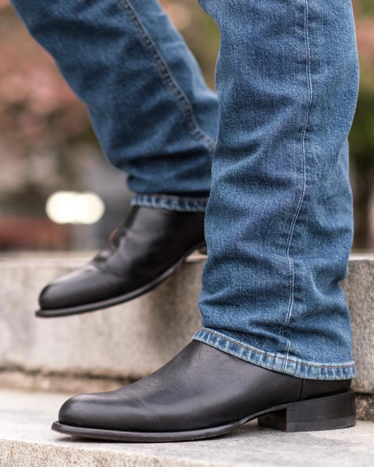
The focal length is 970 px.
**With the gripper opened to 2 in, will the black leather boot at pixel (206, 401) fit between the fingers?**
no

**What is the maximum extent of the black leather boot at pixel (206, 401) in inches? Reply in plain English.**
close to 11.1 in

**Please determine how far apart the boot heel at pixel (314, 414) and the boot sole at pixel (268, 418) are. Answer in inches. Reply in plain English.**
My estimate is 2.4 in.

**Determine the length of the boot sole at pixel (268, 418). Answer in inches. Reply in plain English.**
Around 12.1 in long.

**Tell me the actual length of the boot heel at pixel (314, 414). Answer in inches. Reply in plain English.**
Probably 3.9 in.

